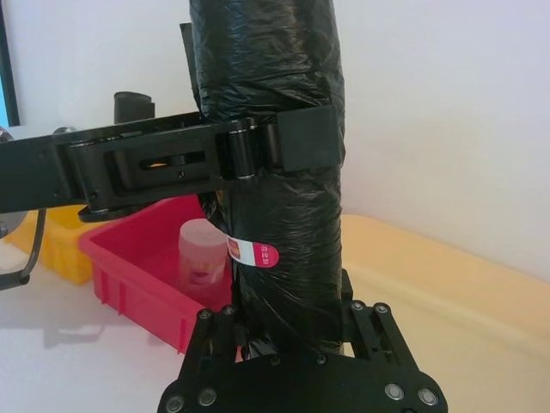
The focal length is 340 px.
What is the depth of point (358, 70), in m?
0.430
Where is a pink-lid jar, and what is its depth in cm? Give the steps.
Location: (203, 244)
Opposite edges: (202, 218), (204, 289)
Span in pixels = √((204 - 202)² + (289 - 218)²) = 71 px
Real span ≈ 7.2 cm
Depth = focal length · real span / span in pixels = 340 · 7.2 / 71 = 34.5 cm
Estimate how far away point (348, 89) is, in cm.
44.4
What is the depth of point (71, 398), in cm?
25.8
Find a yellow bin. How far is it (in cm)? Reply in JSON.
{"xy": [62, 255], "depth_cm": 33.9}
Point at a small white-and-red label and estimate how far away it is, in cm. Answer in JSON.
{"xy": [256, 254], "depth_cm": 12.3}
